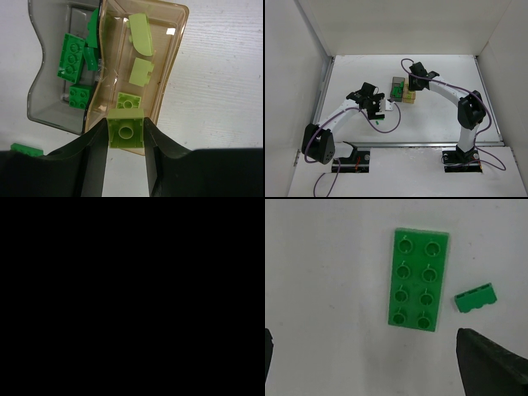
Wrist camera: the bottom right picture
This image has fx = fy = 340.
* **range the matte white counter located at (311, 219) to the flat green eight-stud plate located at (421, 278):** 3 inches
